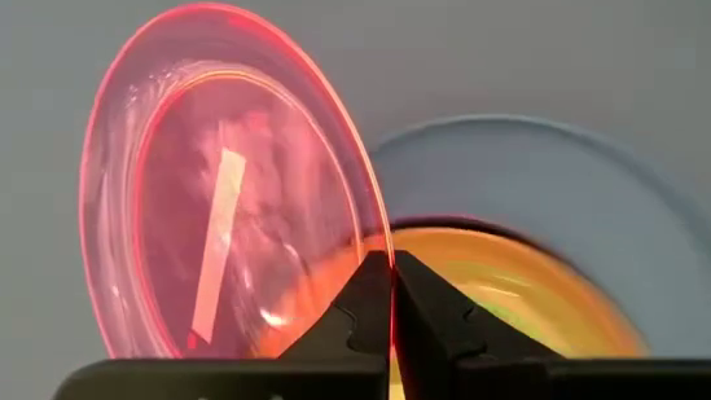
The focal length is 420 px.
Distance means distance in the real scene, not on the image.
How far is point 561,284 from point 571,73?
0.412ft

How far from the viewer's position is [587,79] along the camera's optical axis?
242mm

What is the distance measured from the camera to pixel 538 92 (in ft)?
0.794

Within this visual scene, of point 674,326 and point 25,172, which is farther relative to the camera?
point 25,172

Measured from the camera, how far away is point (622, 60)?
243 mm

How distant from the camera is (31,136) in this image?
0.854 feet

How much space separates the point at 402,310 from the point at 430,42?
0.205 meters

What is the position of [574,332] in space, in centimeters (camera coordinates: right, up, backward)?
(9.7, -5.8, -18.6)

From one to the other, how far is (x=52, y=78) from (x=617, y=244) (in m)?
0.351

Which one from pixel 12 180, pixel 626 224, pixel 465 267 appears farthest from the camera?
pixel 12 180

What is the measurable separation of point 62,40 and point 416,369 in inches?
12.21

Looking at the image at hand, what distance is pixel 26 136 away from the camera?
0.855 feet

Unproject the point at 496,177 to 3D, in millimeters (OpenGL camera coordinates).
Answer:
(76, 12, -228)

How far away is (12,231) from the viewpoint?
25.3 centimetres

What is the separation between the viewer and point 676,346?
211 mm

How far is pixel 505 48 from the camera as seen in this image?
9.71 inches

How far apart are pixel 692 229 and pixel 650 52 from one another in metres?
0.104

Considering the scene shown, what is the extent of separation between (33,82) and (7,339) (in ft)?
0.531

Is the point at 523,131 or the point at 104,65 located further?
the point at 104,65

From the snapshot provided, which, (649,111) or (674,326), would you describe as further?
(649,111)

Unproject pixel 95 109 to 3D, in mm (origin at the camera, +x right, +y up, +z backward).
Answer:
(-160, 56, -253)

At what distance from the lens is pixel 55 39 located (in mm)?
269

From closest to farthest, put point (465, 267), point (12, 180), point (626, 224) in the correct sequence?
1. point (465, 267)
2. point (626, 224)
3. point (12, 180)
